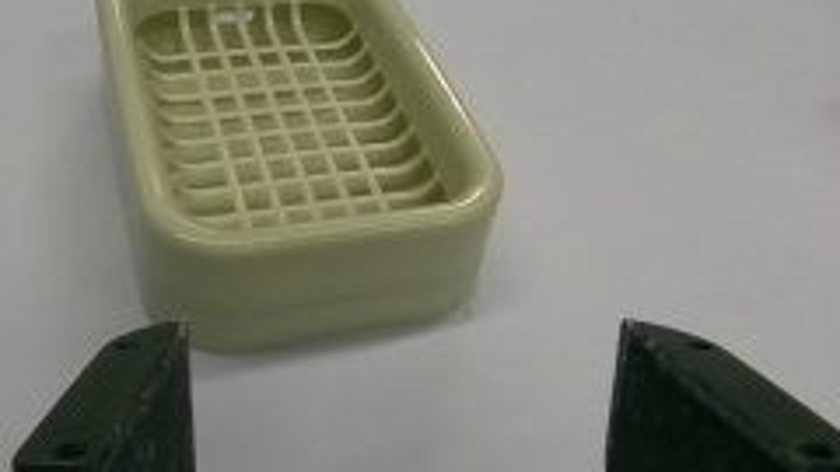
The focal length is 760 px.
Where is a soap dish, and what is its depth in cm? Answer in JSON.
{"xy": [299, 138], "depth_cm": 20.5}
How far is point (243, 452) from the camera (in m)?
0.163
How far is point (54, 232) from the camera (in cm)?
19.6
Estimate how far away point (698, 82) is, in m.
0.269
